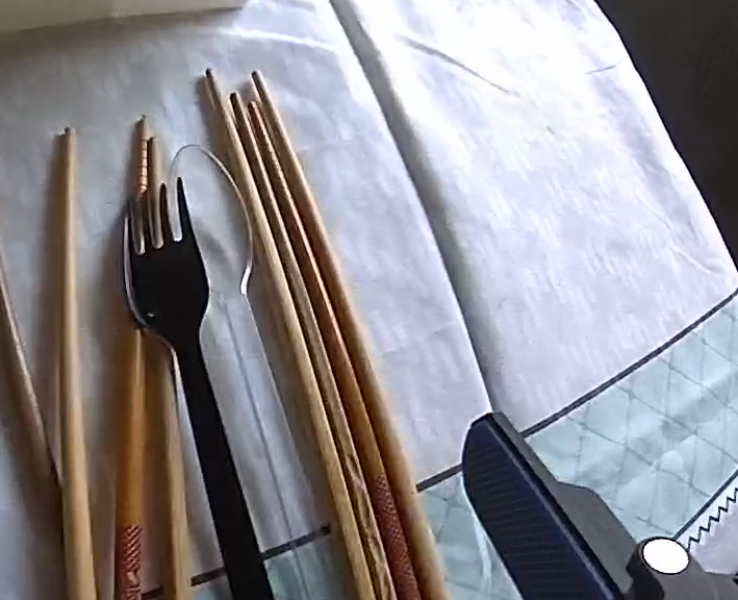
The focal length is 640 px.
Operator: What's the camera depth reading for the black plastic fork near (202, 395)? Answer in inches.
Robot: About 7.5 inches.
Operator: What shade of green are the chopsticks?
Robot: The chopsticks are not green; they are tan and brown, and some have red patterned markings.
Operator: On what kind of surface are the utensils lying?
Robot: The utensils are lying on a whitish cloth with a pale blue-green patterned section.
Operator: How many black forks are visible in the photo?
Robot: One black fork
